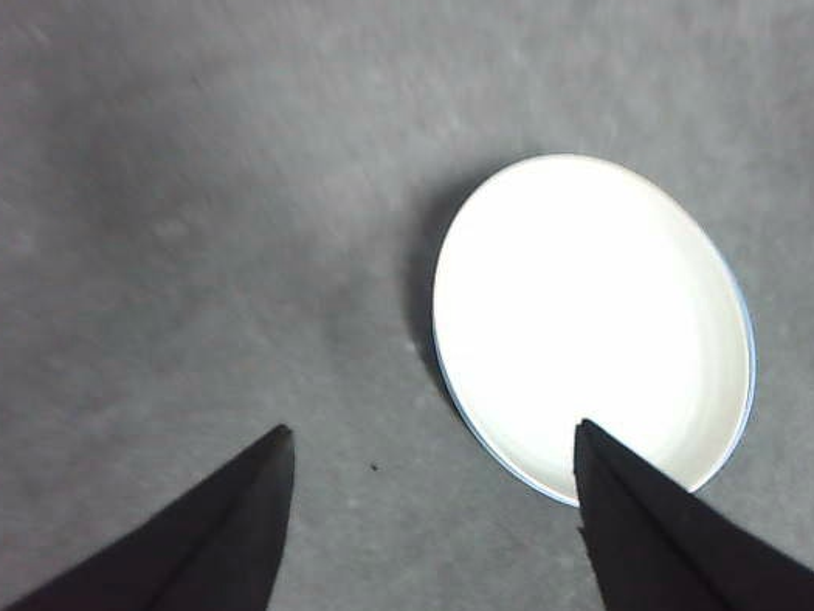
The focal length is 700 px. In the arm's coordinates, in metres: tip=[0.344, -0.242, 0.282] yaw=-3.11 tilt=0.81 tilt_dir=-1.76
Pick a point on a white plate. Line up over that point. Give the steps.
White plate: pixel (589, 320)
Spot straight below the gripper: (326, 543)
Offset right in the image ≈ 0.154 m
Offset up in the image ≈ 0.129 m
Image right, in the arm's axes = (cos(yaw), sin(yaw)) = (cos(-3.11), sin(-3.11)) = (-1.000, -0.032)
Image up, in the arm's axes = (-sin(yaw), cos(yaw)) = (0.032, -1.000)
Move = offset right · image right + offset up · image up = 0.154 · (-1.000, -0.032) + 0.129 · (0.032, -1.000) = (-0.150, -0.134) m
Target = tip + move = (0.344, -0.242) + (-0.150, -0.134) = (0.194, -0.376) m
Length of the move = √((-0.150)² + (-0.134)²) = 0.201 m
Lined up before moving (within 0.02 m)? 0.201 ≥ 0.02, so no
